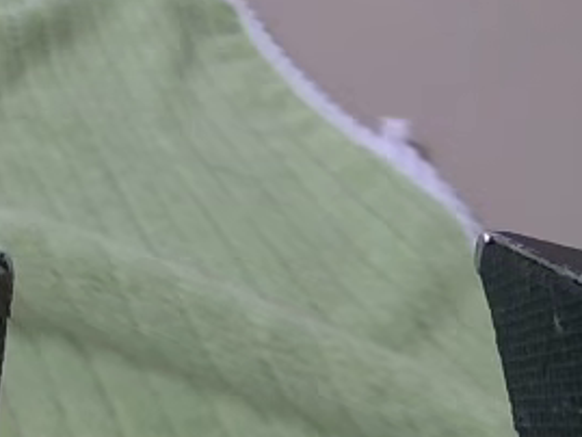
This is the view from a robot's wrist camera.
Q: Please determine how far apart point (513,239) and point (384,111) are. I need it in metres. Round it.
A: Estimated: 0.24 metres.
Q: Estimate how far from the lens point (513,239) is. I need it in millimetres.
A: About 104 millimetres.
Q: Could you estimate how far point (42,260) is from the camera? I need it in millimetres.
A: Close to 246 millimetres.
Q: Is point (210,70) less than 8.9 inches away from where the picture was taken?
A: No.
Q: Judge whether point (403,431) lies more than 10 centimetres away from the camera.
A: Yes.
